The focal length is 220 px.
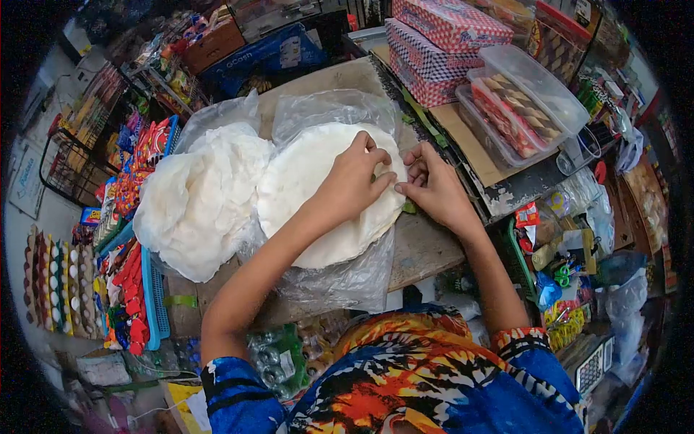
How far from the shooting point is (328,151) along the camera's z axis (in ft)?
1.17

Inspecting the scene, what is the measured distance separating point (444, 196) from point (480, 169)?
120mm

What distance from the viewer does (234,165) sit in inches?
13.74

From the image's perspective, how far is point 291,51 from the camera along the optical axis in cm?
132.8

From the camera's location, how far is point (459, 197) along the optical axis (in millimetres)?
248

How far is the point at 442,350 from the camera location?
211 millimetres

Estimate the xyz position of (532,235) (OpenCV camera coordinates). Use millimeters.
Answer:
(531, 43, 469)

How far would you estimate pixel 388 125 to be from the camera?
0.34m

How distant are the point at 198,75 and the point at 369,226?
5.753 feet

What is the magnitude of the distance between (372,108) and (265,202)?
0.24 meters

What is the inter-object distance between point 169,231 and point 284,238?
0.25m

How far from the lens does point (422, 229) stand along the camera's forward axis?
0.31 m

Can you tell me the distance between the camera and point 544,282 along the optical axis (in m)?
0.38

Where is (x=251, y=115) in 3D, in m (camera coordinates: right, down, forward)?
(-0.205, -0.225, 0.410)

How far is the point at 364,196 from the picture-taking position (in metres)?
0.26

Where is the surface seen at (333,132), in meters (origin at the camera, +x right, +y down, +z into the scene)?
(-0.023, -0.152, 0.363)

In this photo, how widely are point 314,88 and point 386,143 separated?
235 mm

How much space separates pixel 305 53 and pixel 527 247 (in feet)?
6.24
